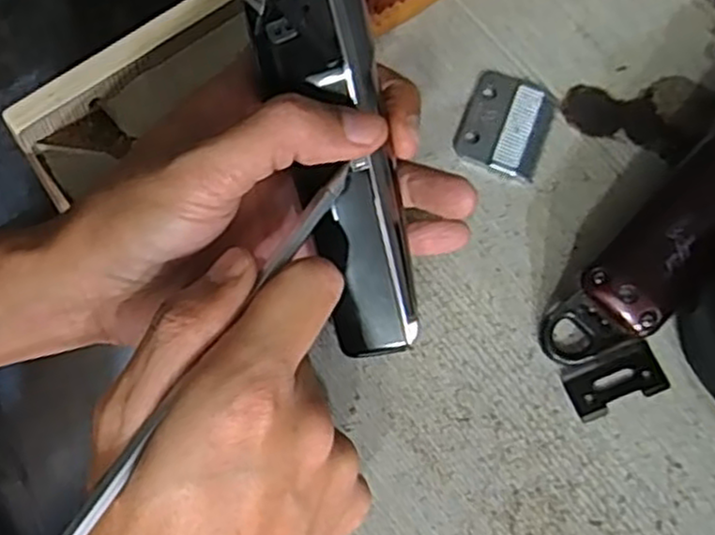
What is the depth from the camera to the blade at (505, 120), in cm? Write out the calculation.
Edge pixels: (522, 79), (487, 171)
Real size parallel to the image plane ≈ 4.5 cm
Size in the image = √((522 − 487)² + (171 − 79)²) = 98 px
Focal length ≈ 730 px
Depth = focal length × real size ÷ size in the image = 730 × 4.5 ÷ 98 = 33.5 cm
